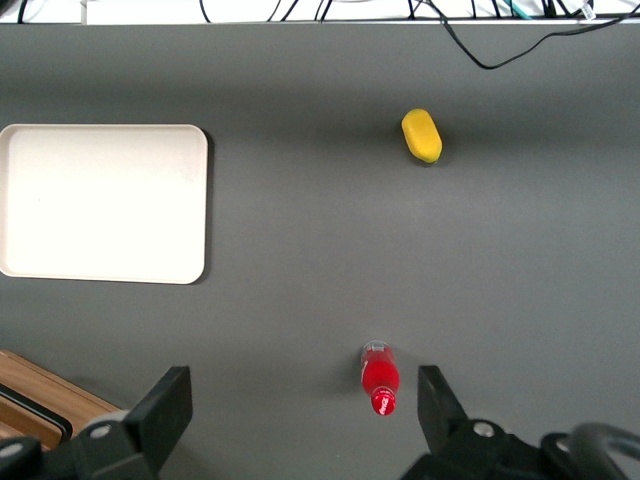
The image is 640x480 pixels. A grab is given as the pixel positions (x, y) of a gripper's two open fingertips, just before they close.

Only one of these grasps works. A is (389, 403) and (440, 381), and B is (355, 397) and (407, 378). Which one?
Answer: B

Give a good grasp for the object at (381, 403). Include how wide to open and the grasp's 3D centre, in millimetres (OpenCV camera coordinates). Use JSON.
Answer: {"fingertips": [[361, 392], [403, 384]], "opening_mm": 53, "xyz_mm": [72, 186, 482]}

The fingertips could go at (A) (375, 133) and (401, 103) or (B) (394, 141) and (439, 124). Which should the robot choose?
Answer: B

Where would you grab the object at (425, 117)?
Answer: [[398, 120], [439, 160]]

